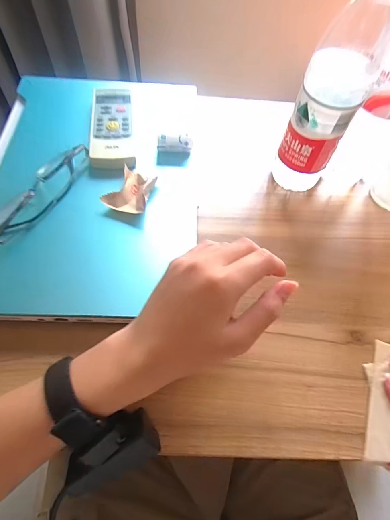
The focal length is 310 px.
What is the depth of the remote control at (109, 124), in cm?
38.8
